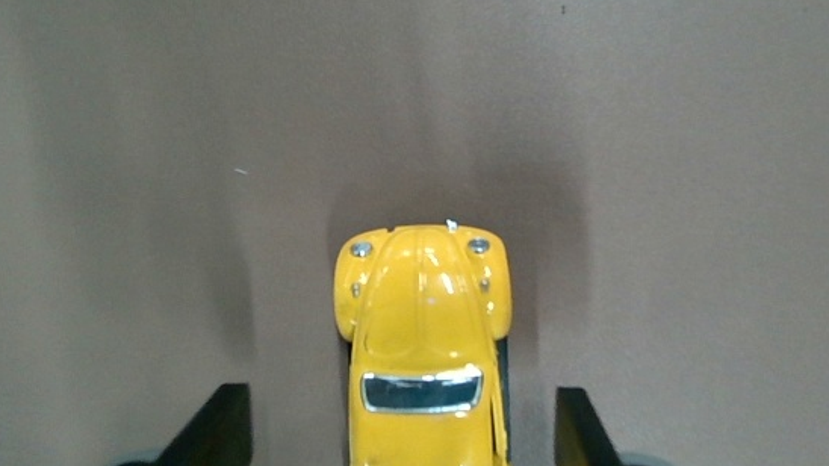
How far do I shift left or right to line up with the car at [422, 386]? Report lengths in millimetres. Right: 5 millimeters.
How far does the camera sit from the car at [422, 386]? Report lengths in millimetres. 137 millimeters.
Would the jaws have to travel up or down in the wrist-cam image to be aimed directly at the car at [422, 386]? Up.
